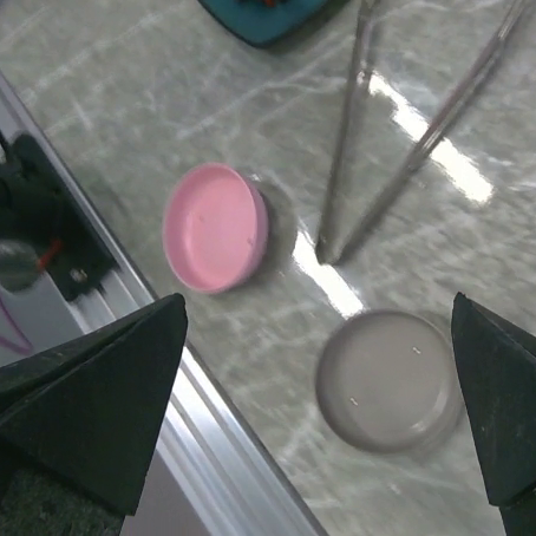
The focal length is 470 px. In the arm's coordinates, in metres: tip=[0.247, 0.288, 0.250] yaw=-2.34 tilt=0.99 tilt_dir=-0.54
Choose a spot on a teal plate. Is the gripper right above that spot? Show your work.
Teal plate: at (256, 23)
Going straight down, the gripper lands at: (425, 296)
Error right in the picture ~ -0.142 m
Error up in the picture ~ 0.243 m
Picture right, in the arm's axes = (cos(yaw), sin(yaw)) = (cos(-2.34), sin(-2.34)) = (-0.696, -0.718)
Picture up, in the arm's axes = (-sin(yaw), cos(yaw)) = (0.718, -0.696)
Move = error right * picture right + error up * picture up = -0.142 * (-0.696, -0.718) + 0.243 * (0.718, -0.696) = (0.273, -0.067) m
Target = tip + move = (0.247, 0.288) + (0.273, -0.067) = (0.520, 0.221) m
Distance to move = sqrt(0.273**2 + (-0.067)**2) = 0.281 m
Lined up (within 0.02 m)? 0.281 >= 0.02, so no
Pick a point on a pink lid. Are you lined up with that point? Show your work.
Pink lid: at (217, 216)
Going straight down, the gripper lands at: (425, 296)
Error right in the picture ~ -0.187 m
Error up in the picture ~ 0.072 m
Picture right, in the arm's axes = (cos(yaw), sin(yaw)) = (cos(-2.34), sin(-2.34)) = (-0.696, -0.718)
Picture up, in the arm's axes = (-sin(yaw), cos(yaw)) = (0.718, -0.696)
Move = error right * picture right + error up * picture up = -0.187 * (-0.696, -0.718) + 0.072 * (0.718, -0.696) = (0.182, 0.084) m
Target = tip + move = (0.247, 0.288) + (0.182, 0.084) = (0.429, 0.372) m
Distance to move = sqrt(0.182**2 + 0.084**2) = 0.200 m
Lined up (within 0.02 m)? 0.200 >= 0.02, so no
